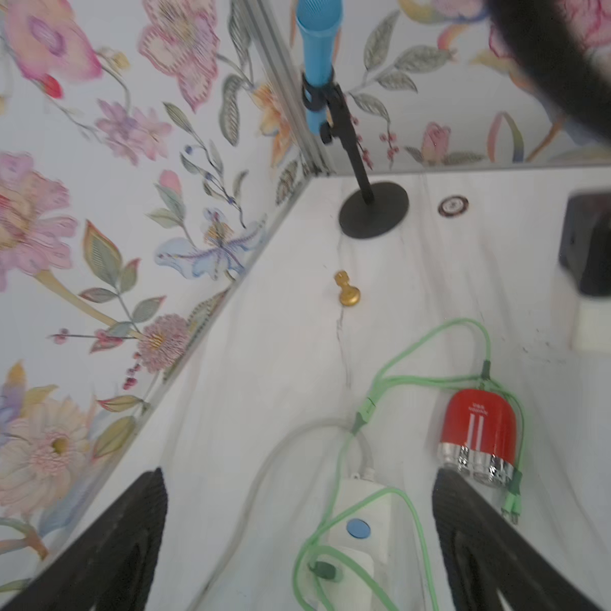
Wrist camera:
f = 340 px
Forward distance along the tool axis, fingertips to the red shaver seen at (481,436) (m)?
0.142 m.
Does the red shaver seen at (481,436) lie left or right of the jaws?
Right.
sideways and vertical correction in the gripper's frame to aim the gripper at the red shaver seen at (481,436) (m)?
Right: 0.149 m, down: 0.135 m.
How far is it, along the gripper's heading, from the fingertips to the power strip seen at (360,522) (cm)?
11.1 cm.
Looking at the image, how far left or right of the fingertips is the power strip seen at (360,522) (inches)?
Right: 1.9 in.
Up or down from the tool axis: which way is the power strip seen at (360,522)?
Down.
